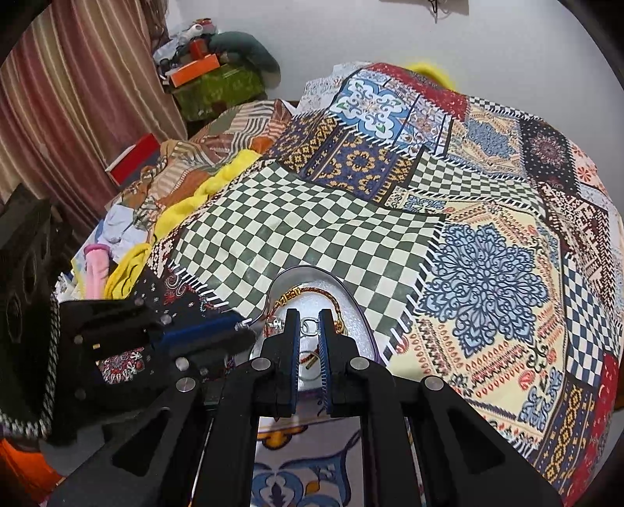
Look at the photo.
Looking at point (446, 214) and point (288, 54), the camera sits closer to point (446, 214).
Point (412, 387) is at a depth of 6.7 centimeters.
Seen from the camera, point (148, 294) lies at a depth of 26.1 centimeters.
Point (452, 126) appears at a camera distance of 34.8 centimeters.
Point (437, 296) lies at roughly 17.0 centimeters from the camera.
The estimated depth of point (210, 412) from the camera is 6.2 centimeters.
